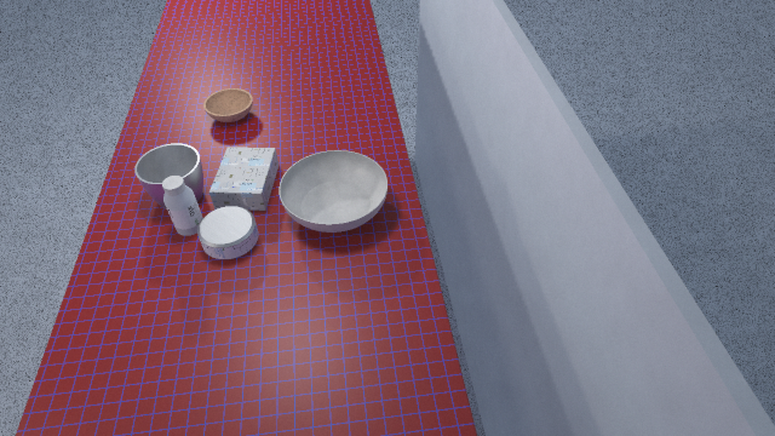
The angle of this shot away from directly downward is 44°.
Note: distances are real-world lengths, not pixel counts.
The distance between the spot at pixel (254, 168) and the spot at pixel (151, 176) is 168 mm.
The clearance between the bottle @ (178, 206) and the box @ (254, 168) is 25 mm.
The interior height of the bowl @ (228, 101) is 30 mm.
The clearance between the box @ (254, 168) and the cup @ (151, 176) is 19 mm.
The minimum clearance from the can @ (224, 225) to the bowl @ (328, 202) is 47 mm.
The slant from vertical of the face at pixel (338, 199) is 90°.
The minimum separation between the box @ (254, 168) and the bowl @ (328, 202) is 30 mm.
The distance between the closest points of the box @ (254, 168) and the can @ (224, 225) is 22 mm.
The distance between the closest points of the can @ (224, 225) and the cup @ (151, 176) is 55 mm.
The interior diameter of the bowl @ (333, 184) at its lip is 166 mm.
